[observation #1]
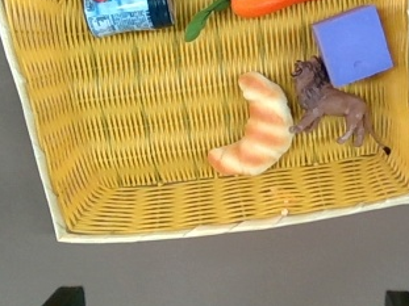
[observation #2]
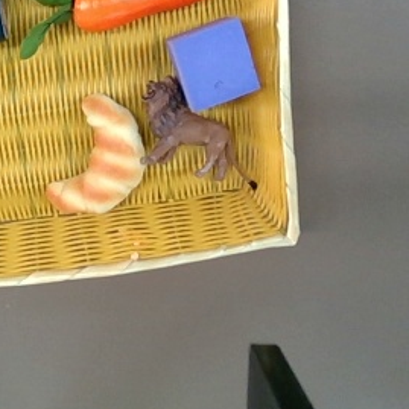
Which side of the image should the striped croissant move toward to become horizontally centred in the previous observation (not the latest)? Left.
